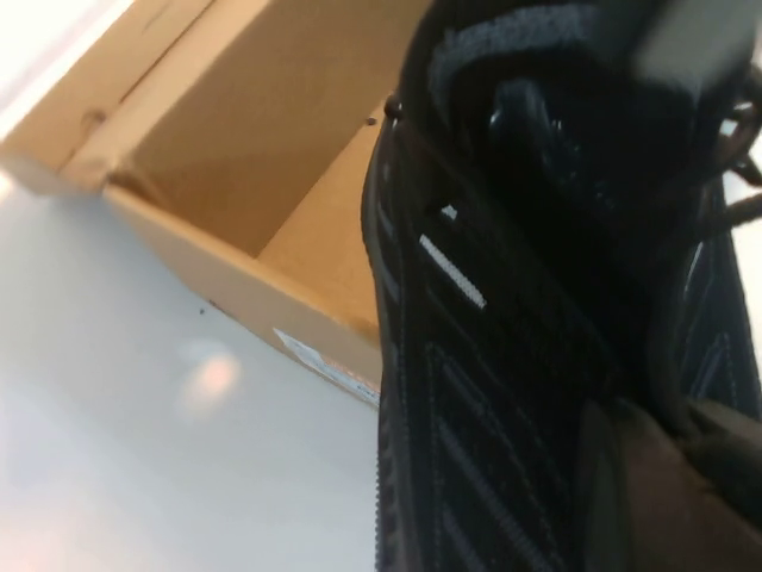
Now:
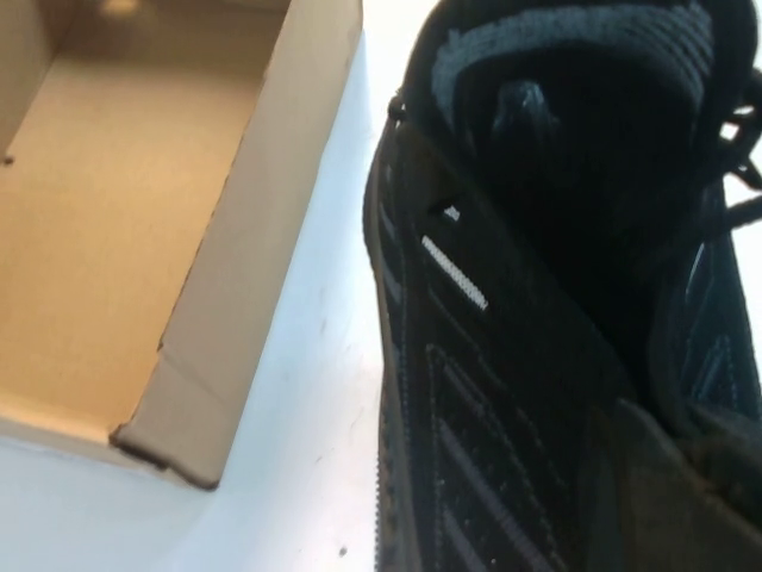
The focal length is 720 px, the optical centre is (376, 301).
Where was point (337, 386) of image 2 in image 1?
hidden
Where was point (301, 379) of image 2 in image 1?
hidden
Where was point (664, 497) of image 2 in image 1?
on the gripper
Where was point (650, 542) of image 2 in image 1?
on the gripper
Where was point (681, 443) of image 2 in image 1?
on the gripper
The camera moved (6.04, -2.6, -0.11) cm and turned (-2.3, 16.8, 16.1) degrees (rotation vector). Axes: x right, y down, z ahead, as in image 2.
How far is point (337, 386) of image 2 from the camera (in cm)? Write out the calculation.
In image 1: hidden, so can't triangulate
Depth ≈ 38.8 cm
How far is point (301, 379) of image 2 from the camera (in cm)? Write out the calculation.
In image 1: hidden, so can't triangulate
Depth ≈ 39.1 cm
